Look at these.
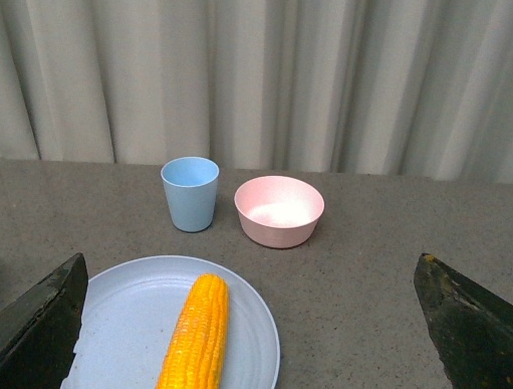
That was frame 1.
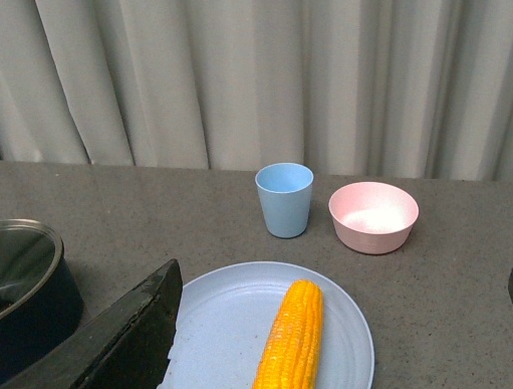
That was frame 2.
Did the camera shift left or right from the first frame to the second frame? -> Left.
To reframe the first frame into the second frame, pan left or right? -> Left.
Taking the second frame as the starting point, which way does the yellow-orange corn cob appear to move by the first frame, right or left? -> Left.
